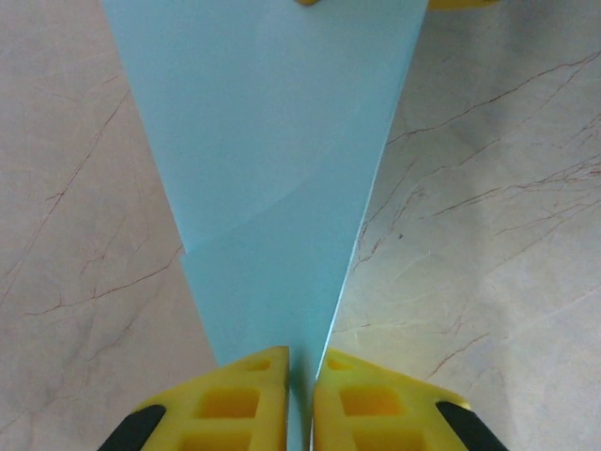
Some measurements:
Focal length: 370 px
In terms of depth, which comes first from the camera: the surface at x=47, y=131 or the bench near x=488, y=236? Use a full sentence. Between the bench near x=488, y=236 and the surface at x=47, y=131, the nearer to the camera turns out to be the bench near x=488, y=236.
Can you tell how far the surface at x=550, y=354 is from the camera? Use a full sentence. Looking through the camera, the surface at x=550, y=354 is about 9.3 centimeters away.
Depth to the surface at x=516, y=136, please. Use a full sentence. The distance from the camera to the surface at x=516, y=136 is 9.8 centimeters.
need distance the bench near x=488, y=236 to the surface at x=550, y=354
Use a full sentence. The real-world distance between the bench near x=488, y=236 and the surface at x=550, y=354 is approximately 3.3 centimeters.
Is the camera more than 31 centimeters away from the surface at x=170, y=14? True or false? false
